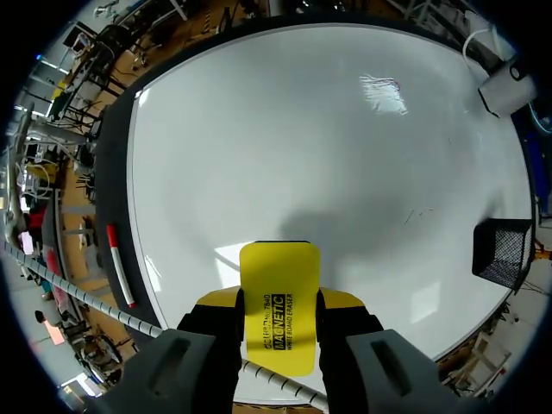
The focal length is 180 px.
The whiteboard at (328, 146) has a depth from the camera of 6.6in.
The Euclidean distance from the eraser at (279, 305) to the whiteboard at (328, 146) measures 5.8in.
The point at (397, 154) sits 6.2in from the camera.
The distance between the lens and the eraser at (279, 305) is 3.7in.
In the comparison between the point at (230, 184) and the point at (299, 246), the closer to the camera is the point at (299, 246).
